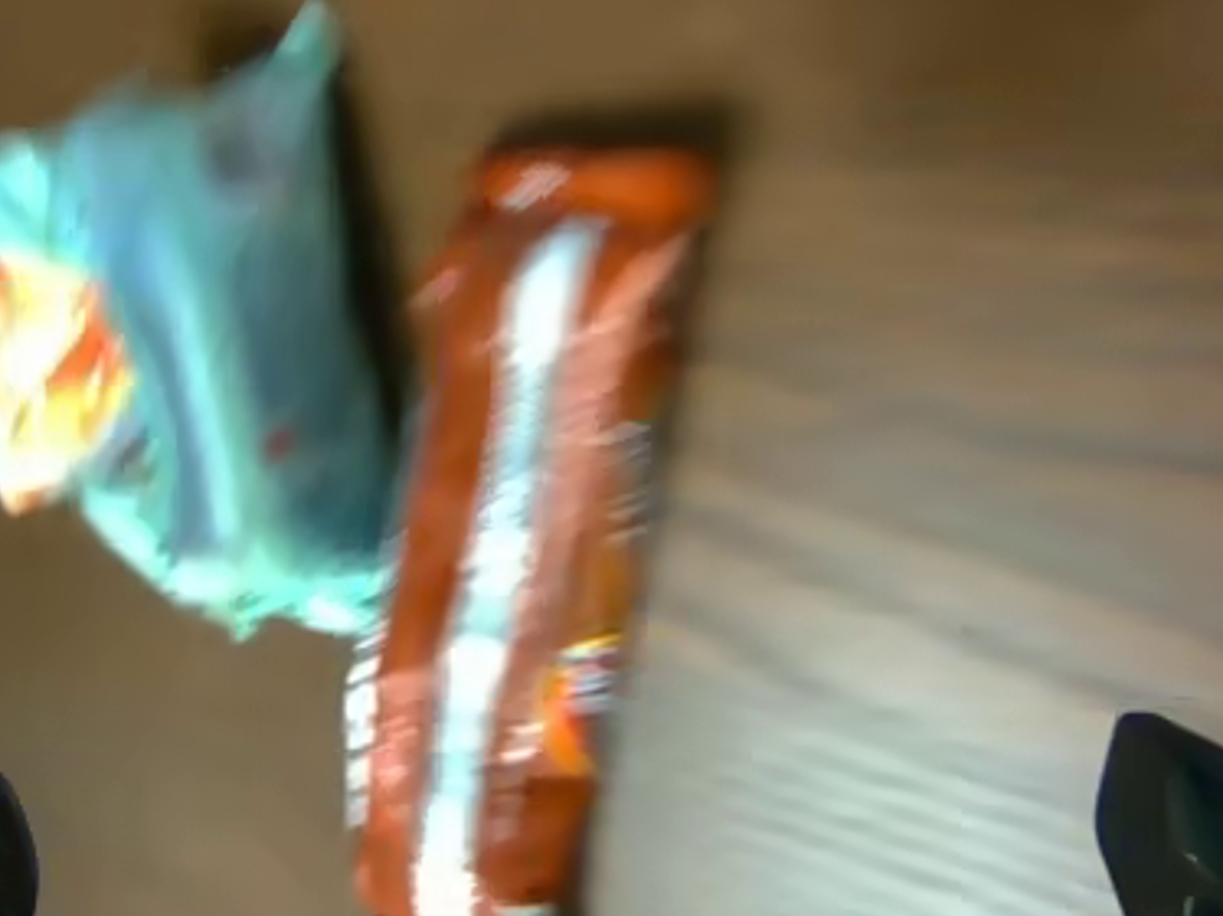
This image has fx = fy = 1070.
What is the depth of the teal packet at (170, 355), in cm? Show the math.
Actual span ≈ 10.4 cm
Opposite edges: (135, 86), (204, 609)
Span in the image = √((204 − 135)² + (609 − 86)²) = 528 px
Distance from the camera = focal length × actual span ÷ span in the image = 1070 × 10.4 ÷ 528 = 21.1 cm
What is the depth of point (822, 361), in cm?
17.2
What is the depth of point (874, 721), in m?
0.18
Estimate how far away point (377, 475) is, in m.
0.22
